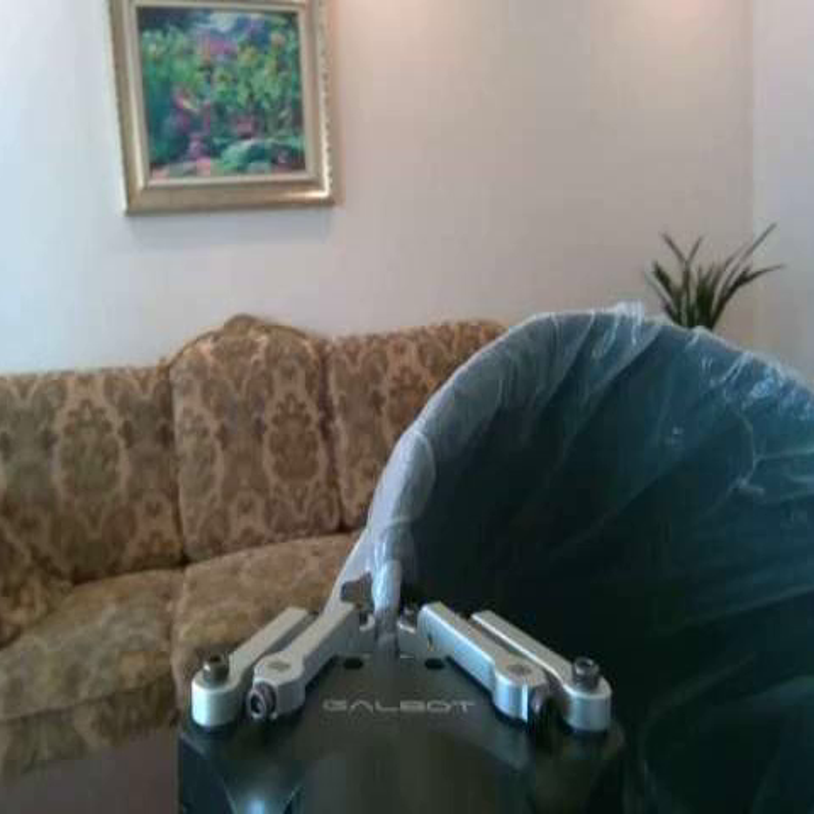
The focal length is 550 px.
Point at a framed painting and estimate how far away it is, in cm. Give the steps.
Position in the image: (223, 102)
Edges: (119, 107), (329, 96)
Apparent size = √((329 − 119)² + (107 − 96)²) = 210 px
True size ≈ 79.2 cm
Distance from the camera = focal length × true size / apparent size = 550 × 79.2 / 210 = 207.4 cm
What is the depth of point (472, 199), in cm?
242.5
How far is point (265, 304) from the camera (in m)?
2.227
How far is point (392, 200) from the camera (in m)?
2.337
